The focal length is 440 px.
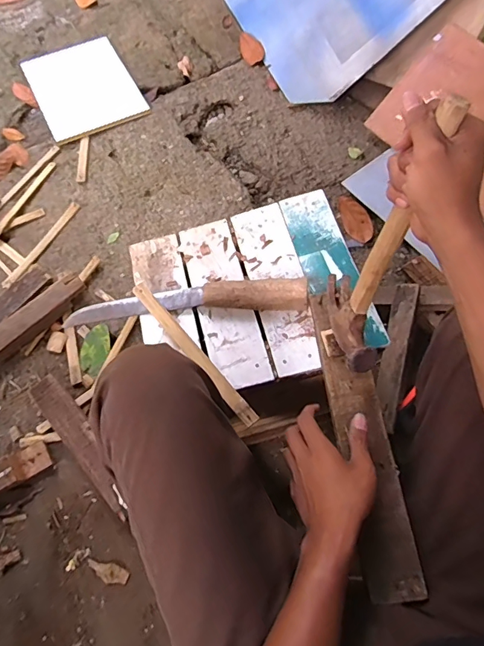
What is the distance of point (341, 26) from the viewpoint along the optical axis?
122.9cm

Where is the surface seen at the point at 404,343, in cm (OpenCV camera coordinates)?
(33.5, 4.3, 91.1)

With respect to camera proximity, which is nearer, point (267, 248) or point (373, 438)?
point (373, 438)

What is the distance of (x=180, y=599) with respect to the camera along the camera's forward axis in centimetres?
40.7

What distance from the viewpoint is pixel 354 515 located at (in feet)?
1.409

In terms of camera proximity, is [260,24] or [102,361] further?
[260,24]

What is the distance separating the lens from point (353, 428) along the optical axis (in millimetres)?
504

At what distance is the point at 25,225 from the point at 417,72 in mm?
1109

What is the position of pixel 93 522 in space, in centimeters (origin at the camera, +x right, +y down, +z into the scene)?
(-30.5, 41.0, 90.8)

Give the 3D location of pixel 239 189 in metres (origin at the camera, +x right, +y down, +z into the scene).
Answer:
(-0.007, -0.354, 1.175)

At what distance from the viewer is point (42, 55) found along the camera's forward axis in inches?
56.94

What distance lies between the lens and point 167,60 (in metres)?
1.422

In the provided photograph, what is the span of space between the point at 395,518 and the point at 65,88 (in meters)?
1.430

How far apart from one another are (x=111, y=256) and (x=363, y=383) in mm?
775

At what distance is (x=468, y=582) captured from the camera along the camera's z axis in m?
0.456

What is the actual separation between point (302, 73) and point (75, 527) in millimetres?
1313

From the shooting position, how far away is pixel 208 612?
0.399 m

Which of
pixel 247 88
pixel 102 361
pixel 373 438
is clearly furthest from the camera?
pixel 247 88

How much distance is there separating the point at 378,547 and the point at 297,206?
501 mm

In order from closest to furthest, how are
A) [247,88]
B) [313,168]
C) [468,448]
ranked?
1. [468,448]
2. [313,168]
3. [247,88]

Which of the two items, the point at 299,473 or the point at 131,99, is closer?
the point at 299,473

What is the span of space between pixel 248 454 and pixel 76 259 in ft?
2.620

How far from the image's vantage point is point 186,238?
2.408 feet
